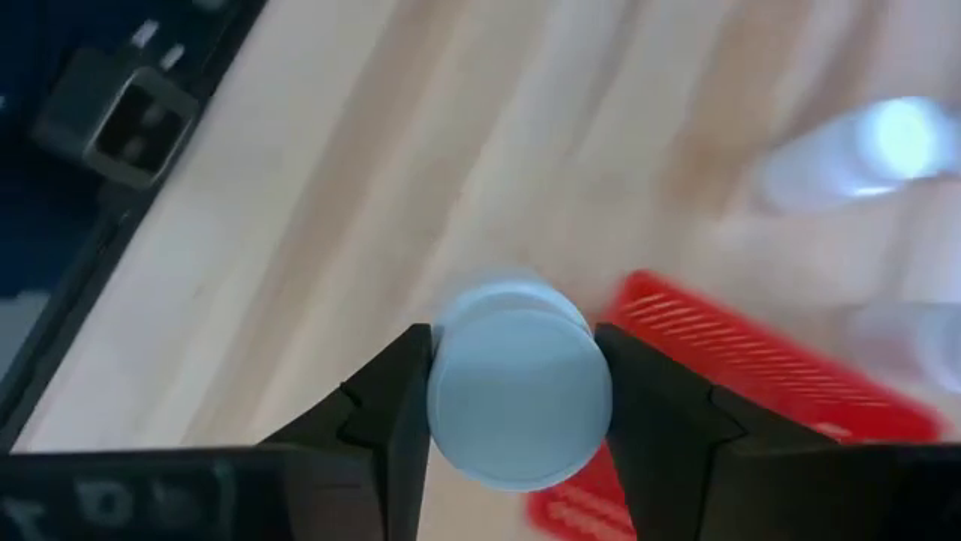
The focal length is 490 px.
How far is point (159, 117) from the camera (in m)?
0.227
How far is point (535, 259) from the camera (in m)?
0.259
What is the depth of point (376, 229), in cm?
25.5
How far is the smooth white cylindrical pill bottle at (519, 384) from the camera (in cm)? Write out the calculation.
Real size ≈ 4.4 cm
Edges: (519, 280), (519, 492)
Size in the image = 492 − 280 = 212 px
Distance from the camera = focal length × real size ÷ size in the image = 490 × 4.4 ÷ 212 = 10.2 cm
